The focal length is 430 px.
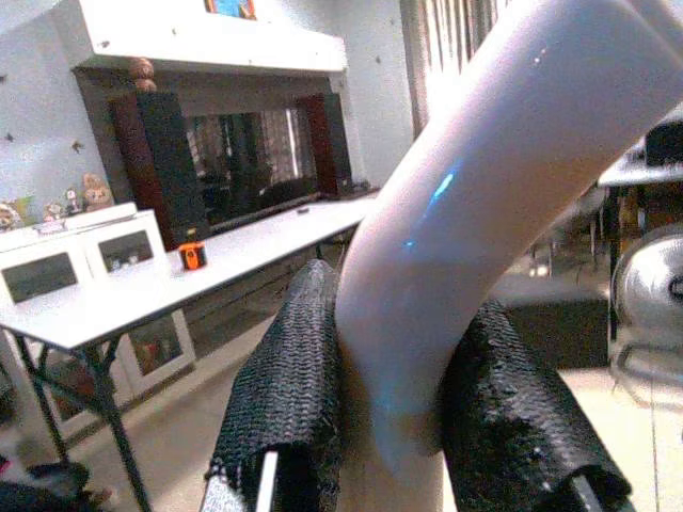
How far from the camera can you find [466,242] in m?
0.06

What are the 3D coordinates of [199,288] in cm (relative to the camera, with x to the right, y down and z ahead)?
(-37.3, 9.1, 113.7)

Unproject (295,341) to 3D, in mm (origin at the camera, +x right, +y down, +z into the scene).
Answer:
(-7, 13, 63)

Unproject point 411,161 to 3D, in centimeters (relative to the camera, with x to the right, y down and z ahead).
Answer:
(1.0, -1.4, 6.4)

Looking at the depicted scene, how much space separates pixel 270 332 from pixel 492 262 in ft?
0.12

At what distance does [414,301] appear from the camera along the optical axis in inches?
2.45

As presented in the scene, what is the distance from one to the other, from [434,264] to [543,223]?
0.060ft

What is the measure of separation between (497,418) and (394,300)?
0.066 feet

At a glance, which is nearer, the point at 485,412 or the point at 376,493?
the point at 485,412

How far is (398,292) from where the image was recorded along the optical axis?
0.203 feet

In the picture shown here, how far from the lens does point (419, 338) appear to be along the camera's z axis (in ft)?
0.21

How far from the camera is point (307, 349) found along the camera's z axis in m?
0.06

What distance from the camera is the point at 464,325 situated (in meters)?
0.07

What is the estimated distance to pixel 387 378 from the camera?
67 millimetres

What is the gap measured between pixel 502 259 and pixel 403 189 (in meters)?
0.02

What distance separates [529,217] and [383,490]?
5.3 cm

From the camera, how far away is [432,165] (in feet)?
0.20

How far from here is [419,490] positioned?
7.9 cm
